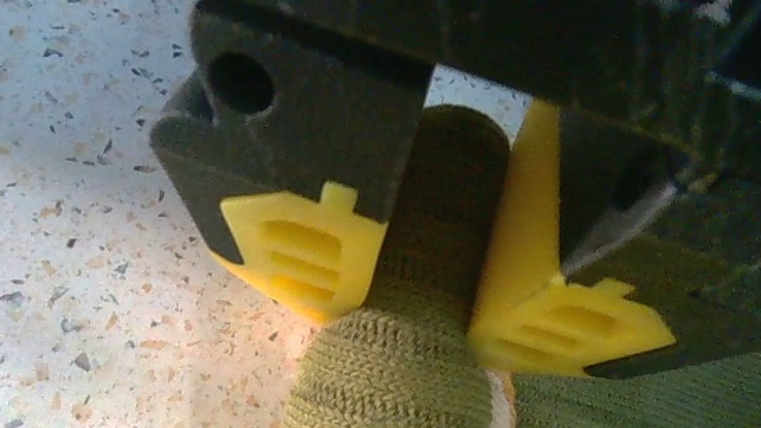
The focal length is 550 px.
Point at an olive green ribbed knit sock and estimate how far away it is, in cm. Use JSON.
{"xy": [389, 402], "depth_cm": 8.0}
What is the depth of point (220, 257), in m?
0.078
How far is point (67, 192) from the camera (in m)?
0.116
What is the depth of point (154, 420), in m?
0.107
